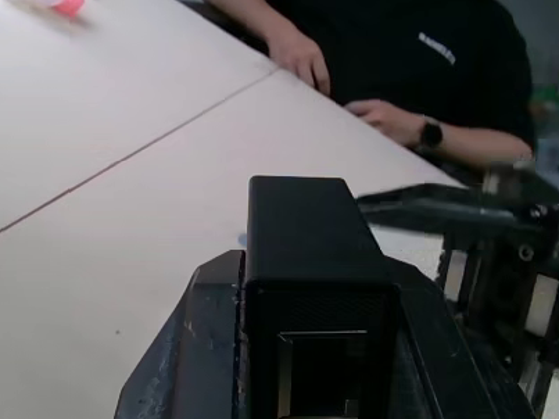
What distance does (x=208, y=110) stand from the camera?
0.482m

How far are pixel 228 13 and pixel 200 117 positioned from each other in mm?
501

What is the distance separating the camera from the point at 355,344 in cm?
7.1

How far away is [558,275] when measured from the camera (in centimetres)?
16.6

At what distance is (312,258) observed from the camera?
0.237 ft

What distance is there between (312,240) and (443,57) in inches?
37.28

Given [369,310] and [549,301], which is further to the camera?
[549,301]

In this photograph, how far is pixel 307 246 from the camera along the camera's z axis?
0.246 feet

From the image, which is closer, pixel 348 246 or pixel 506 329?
pixel 348 246

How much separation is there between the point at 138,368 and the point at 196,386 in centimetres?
1.3

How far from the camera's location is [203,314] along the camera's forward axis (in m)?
0.070

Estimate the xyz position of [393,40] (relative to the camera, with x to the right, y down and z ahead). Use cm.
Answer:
(19.0, -28.3, 94.3)

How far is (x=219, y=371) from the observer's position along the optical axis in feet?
0.202

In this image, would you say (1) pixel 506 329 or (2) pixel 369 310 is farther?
(1) pixel 506 329

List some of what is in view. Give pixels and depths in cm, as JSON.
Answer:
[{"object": "small black box", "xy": [310, 310], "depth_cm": 6.9}]

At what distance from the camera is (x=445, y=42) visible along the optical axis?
0.951 m

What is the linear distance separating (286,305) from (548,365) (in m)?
0.133

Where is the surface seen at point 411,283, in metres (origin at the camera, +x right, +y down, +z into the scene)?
(0.019, 0.011, 0.080)
